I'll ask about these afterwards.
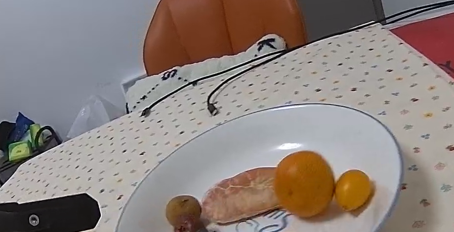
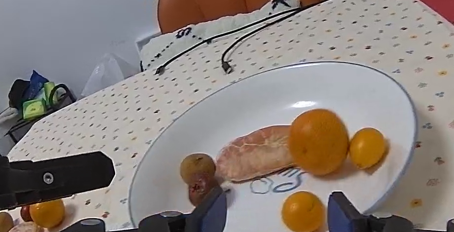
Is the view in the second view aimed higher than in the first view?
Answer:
no
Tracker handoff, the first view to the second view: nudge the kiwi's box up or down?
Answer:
up
